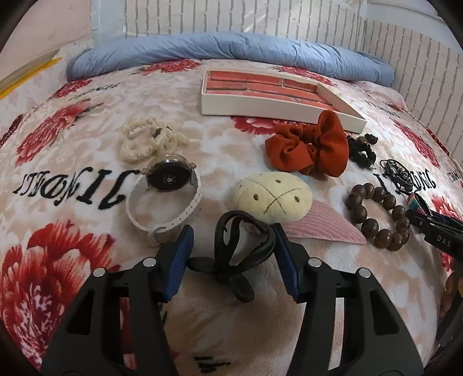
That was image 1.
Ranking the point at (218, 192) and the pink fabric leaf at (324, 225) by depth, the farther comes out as the point at (218, 192).
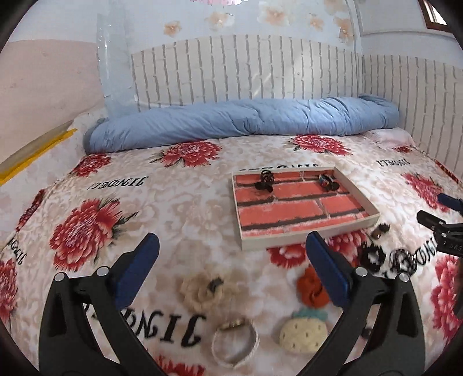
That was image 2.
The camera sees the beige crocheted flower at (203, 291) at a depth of 225 millimeters.
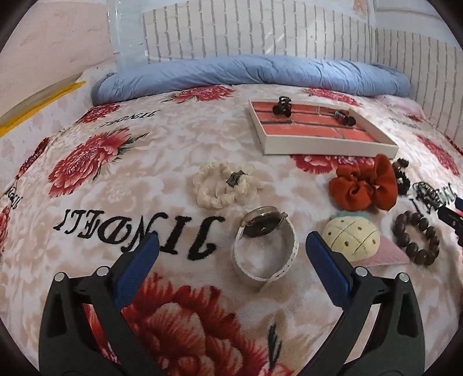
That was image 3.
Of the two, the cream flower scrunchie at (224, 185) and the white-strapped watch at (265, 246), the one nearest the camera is the white-strapped watch.
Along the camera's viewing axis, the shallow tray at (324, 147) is 270 millimeters out.
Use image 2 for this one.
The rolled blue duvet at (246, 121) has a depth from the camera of 807 millimeters.
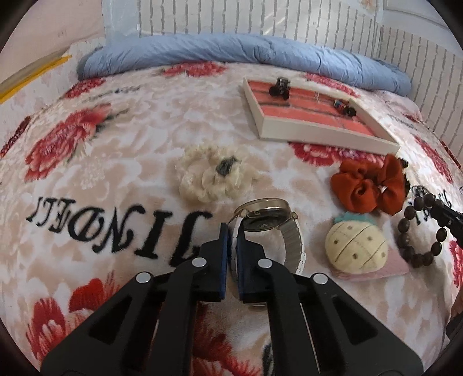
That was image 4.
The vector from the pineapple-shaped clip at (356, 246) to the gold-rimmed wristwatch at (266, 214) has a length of 78 millimeters.
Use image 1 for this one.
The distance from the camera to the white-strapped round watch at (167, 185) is 155 millimeters.
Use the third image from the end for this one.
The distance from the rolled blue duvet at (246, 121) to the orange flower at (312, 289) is 751 millimeters.
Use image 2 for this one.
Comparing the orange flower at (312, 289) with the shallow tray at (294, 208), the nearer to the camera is the orange flower.
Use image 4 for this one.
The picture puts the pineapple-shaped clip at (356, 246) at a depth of 106 millimeters.
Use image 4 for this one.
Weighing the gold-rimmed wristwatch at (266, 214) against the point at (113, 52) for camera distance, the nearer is the gold-rimmed wristwatch at (266, 214).
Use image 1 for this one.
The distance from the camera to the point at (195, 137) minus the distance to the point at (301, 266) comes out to 150 millimeters.
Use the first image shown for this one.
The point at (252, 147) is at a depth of 217 millimeters.
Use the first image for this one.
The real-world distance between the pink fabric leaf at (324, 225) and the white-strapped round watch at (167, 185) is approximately 136 millimeters.
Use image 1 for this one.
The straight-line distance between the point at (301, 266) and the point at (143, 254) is 107 millimeters.
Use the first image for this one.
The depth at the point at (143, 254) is 113 millimeters.
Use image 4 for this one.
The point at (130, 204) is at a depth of 158 millimeters.
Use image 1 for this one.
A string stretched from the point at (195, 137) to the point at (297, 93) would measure 327 millimeters.
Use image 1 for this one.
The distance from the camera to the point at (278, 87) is 409 millimeters.
